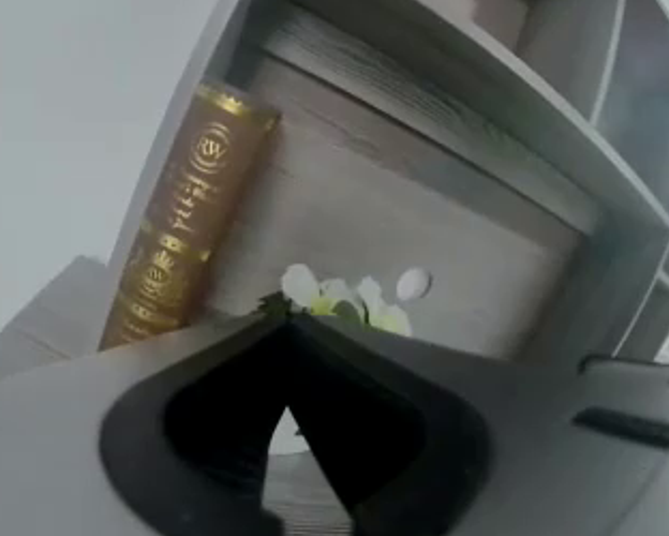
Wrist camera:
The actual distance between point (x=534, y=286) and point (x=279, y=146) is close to 45.7 cm.
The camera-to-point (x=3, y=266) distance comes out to 28.4 cm.
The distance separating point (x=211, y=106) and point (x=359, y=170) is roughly 22.3 cm.
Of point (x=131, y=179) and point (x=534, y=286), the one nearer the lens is point (x=131, y=179).
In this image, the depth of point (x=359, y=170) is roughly 33.6 cm.
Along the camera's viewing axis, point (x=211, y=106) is 13.2 cm out.
